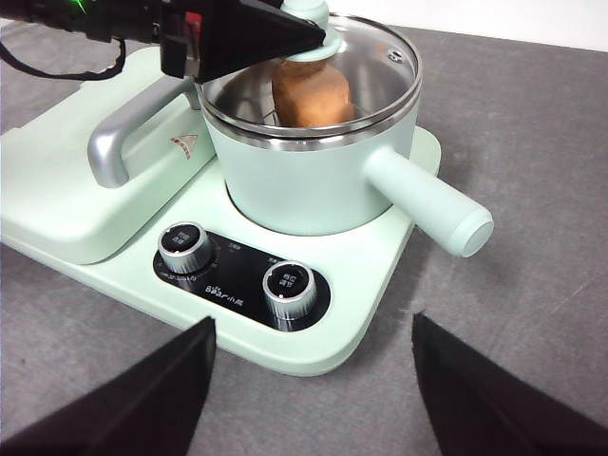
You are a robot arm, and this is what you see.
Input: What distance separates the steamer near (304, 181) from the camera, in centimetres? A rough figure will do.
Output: 28 cm
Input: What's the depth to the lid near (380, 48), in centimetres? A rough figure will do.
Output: 33 cm
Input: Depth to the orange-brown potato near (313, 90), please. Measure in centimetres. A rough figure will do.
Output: 30 cm
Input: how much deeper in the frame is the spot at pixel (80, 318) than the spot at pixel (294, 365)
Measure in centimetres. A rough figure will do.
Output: 9 cm
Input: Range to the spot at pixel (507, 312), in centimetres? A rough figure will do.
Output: 33 cm
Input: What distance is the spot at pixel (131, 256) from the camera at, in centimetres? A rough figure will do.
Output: 32 cm
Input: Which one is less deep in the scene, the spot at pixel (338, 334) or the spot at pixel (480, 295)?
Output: the spot at pixel (338, 334)
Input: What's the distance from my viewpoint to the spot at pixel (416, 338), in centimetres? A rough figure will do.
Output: 11 cm
